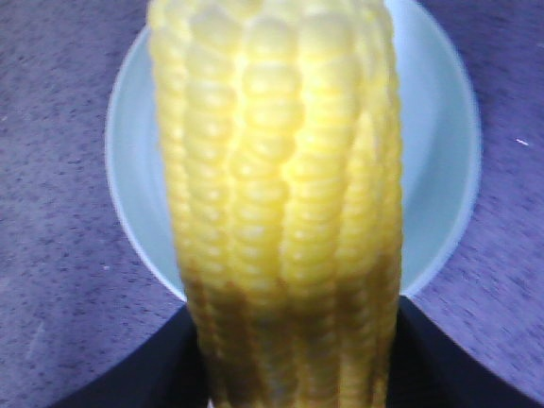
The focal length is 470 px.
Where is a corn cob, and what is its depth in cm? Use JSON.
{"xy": [278, 101], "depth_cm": 6.7}
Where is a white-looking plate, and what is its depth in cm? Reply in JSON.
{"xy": [441, 127], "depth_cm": 24.6}
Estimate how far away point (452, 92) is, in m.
0.238
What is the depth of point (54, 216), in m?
0.300
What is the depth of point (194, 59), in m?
0.067
